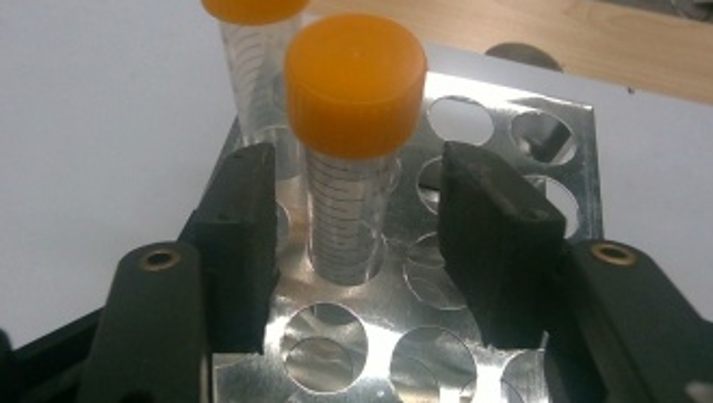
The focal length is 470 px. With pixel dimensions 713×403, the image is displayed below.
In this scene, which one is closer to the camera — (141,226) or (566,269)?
(566,269)

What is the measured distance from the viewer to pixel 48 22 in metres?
0.238

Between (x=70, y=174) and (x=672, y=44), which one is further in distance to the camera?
(x=672, y=44)

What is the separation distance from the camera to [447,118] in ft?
0.448

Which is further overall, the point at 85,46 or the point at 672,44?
the point at 672,44

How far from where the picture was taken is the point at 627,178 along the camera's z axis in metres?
0.228

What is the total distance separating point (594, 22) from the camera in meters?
0.314

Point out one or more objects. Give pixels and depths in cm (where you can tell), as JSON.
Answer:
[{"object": "orange-capped tube", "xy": [349, 144], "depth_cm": 6.0}, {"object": "metal rack", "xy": [503, 382]}]

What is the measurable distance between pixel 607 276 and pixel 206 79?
208 mm

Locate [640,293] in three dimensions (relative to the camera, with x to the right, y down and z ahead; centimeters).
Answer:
(3.7, 1.2, 6.5)

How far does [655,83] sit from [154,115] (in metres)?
0.285

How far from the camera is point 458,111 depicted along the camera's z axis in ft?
0.452

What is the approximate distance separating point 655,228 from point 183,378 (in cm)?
22.4

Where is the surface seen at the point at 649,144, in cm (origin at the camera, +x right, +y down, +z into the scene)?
(14.4, -2.9, 24.0)

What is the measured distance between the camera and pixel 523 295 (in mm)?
76

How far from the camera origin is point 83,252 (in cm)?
17.9

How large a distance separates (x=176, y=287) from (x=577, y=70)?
0.290 m

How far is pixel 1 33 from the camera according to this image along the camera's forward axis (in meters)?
0.231
